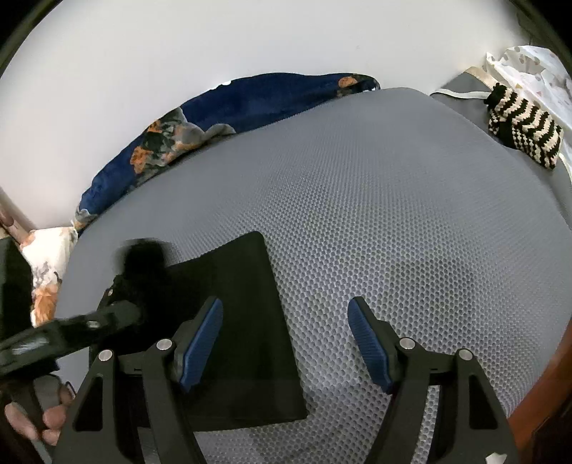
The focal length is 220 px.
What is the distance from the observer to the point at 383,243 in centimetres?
21.3

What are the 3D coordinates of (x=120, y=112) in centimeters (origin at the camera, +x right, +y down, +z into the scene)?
(-46.0, -36.5, 41.0)

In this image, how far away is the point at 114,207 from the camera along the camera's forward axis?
0.511m

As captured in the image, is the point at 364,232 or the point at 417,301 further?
the point at 364,232

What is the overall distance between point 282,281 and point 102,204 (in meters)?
0.643

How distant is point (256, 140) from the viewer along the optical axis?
418 mm

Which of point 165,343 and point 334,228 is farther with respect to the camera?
point 334,228

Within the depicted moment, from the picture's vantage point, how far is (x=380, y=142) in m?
0.305

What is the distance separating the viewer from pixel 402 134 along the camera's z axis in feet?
0.992

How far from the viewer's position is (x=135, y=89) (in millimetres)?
375

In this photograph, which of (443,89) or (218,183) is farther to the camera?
(443,89)

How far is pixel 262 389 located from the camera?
0.534 ft

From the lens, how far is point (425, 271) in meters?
0.181

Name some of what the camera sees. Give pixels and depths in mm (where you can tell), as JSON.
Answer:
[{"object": "dark blue floral blanket", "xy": [200, 121], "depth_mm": 419}, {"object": "grey honeycomb-mesh mattress cover", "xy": [393, 221]}, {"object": "plain white wall", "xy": [179, 46]}, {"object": "white floral pillow", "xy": [45, 264]}]

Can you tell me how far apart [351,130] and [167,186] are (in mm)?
400

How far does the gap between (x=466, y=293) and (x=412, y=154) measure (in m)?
0.216

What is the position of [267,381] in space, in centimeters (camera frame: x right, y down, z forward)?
(-1.5, 12.2, 16.6)

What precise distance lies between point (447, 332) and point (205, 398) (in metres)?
0.233
